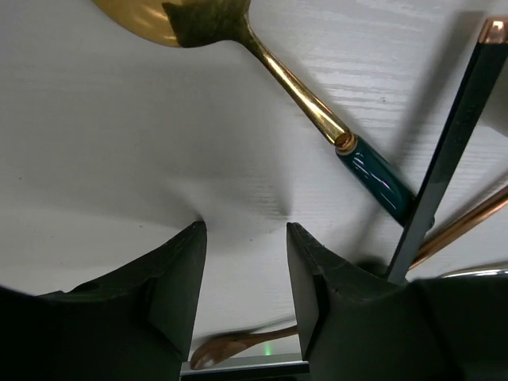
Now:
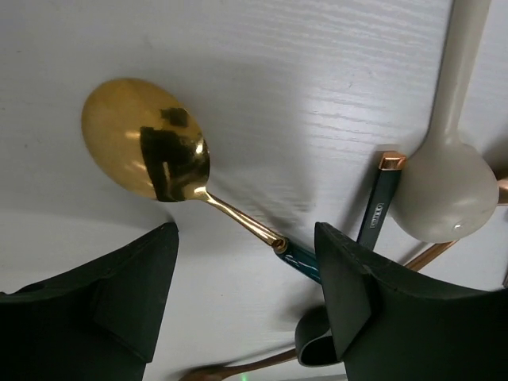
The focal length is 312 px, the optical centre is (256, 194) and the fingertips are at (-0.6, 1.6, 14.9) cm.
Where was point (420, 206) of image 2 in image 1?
out of view
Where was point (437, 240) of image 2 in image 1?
out of view
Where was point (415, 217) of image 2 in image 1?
out of view
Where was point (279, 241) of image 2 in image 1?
[345, 136]
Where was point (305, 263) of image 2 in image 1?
[377, 177]
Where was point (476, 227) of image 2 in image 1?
out of view
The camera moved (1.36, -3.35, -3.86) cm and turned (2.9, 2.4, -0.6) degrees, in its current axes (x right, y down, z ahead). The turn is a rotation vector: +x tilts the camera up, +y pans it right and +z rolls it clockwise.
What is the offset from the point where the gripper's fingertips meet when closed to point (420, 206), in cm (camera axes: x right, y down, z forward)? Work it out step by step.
In image 1: out of view, so can't triangulate
Depth by eye ~ 13.5 cm
Right of the camera = (x - centre x) * depth / focal length = (420 - 256) * 13.5 / 312 = 7.1 cm
Down from the camera = (y - centre y) * depth / focal length = (206 - 194) * 13.5 / 312 = 0.5 cm
From the fingertips = (right, down, depth) - fingertips = (7.1, 0.5, 13.5) - (-0.6, 1.6, 14.9) = (7.7, -1.1, -1.4) cm
Would the fingertips close on that exact spot? no
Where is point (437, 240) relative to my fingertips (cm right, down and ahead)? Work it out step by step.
In image 1: out of view, so can't triangulate
Depth by eye ~ 14.5 cm
Right of the camera = (x - centre x) * depth / focal length = (437 - 256) * 14.5 / 312 = 8.4 cm
Down from the camera = (y - centre y) * depth / focal length = (240 - 194) * 14.5 / 312 = 2.1 cm
From the fingertips = (right, down, depth) - fingertips = (8.4, 2.1, 14.5) - (-0.6, 1.6, 14.9) = (9.0, 0.5, -0.4) cm
Would the fingertips close on that exact spot? no
